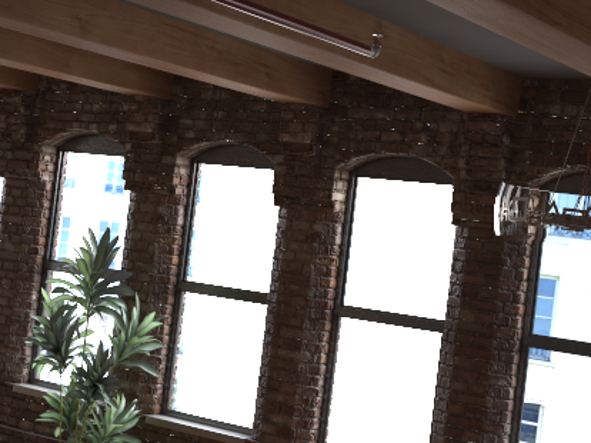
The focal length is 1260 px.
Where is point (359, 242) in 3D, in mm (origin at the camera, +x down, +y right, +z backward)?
(147, 455, -9042)

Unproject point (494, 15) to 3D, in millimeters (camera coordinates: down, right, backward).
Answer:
(-785, 758, -4787)

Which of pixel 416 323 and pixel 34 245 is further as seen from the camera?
pixel 34 245

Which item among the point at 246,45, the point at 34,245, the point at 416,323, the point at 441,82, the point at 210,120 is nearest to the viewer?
the point at 441,82

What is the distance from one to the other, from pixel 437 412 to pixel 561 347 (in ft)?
3.13

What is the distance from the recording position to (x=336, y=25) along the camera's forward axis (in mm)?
6319

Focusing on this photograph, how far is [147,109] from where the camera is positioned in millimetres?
9708

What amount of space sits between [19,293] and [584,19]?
6.67 meters

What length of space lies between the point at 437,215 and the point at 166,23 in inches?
94.9

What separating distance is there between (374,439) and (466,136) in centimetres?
224

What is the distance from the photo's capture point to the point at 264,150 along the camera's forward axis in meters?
9.28

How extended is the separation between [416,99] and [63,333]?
308 centimetres

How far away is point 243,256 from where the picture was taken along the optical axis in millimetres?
9605

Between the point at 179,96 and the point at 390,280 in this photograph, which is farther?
the point at 179,96

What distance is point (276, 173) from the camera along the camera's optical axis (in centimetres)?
920

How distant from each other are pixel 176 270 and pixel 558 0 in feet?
17.9

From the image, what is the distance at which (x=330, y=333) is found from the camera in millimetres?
9070

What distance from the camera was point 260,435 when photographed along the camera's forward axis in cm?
916

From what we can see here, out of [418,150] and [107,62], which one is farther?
[107,62]

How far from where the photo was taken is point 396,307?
8835 mm

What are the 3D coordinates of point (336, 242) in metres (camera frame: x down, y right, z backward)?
(0.15, 0.29, -9.02)

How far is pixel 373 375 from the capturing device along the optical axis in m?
8.86

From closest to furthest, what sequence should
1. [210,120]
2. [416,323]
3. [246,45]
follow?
[246,45]
[416,323]
[210,120]
